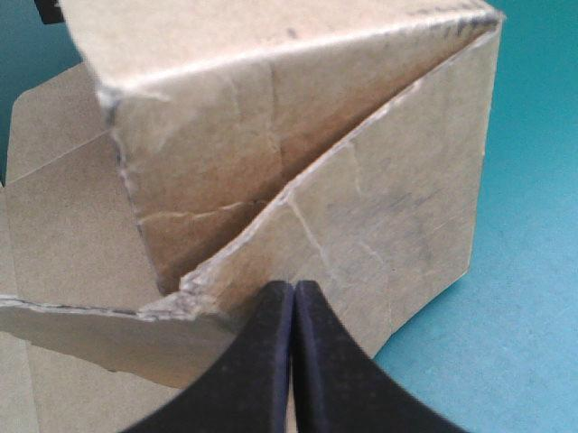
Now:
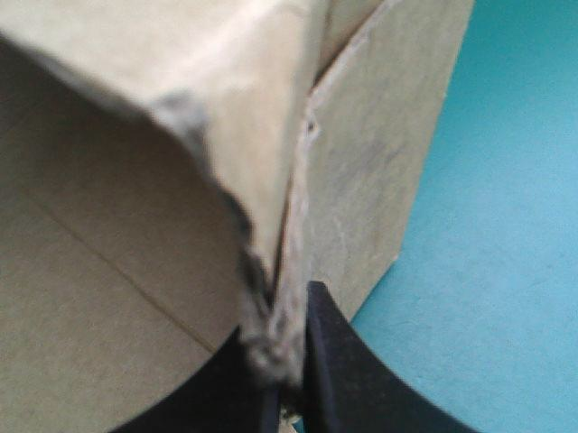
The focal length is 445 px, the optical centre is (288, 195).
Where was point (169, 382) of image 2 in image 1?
hidden
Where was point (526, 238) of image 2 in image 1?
out of view
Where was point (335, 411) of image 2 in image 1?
on the gripper
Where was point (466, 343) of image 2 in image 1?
[544, 319]
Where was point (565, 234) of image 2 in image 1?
out of view
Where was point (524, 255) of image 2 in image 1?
out of view
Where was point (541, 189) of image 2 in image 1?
out of view
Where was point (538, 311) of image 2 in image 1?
out of view
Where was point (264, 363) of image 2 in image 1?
on the gripper
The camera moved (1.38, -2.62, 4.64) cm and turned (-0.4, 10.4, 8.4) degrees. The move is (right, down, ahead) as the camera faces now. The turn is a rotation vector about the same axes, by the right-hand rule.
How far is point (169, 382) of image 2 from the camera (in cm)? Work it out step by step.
Match in image 1: hidden, so can't triangulate
Depth by eye ~ 23.0 cm
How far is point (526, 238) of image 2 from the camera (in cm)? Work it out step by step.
Match in image 1: out of view, so can't triangulate
Depth by eye ~ 25.2 cm
